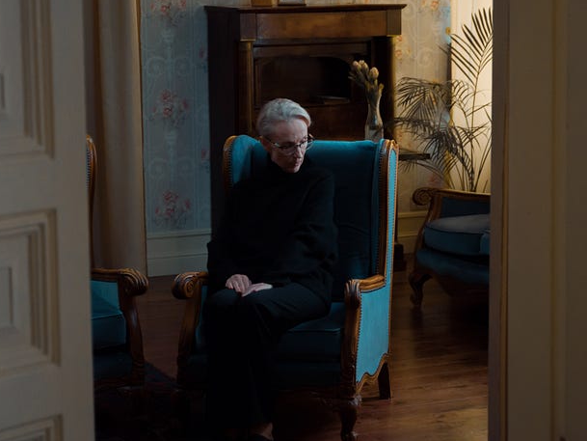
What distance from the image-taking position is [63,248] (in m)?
2.12

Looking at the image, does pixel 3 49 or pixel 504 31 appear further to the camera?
pixel 504 31

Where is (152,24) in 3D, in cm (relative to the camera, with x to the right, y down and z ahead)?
(-76, -106, 612)

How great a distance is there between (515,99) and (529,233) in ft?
0.97

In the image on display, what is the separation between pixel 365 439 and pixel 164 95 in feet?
9.48

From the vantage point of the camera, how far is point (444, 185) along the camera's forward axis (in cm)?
694

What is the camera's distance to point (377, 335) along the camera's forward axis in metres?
4.07

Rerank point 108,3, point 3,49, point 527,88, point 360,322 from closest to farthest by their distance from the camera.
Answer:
point 3,49 < point 527,88 < point 360,322 < point 108,3

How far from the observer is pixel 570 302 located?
240 cm

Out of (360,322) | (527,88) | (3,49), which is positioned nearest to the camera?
(3,49)

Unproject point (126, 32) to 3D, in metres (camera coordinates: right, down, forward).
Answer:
(-0.87, -0.98, 5.93)

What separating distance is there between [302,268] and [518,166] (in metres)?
1.52

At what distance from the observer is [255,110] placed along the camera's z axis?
19.8 feet

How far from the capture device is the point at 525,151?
248 centimetres

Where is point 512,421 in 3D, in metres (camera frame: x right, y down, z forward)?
(0.49, 0.45, 2.56)

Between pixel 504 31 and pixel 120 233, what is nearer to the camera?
pixel 504 31

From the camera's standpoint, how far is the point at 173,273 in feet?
21.0

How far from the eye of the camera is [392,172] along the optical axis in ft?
13.7

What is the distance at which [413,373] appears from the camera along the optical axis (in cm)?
461

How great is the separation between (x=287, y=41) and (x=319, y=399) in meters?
2.70

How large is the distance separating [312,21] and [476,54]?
3.59 feet

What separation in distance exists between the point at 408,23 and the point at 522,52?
14.4 ft

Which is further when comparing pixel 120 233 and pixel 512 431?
pixel 120 233
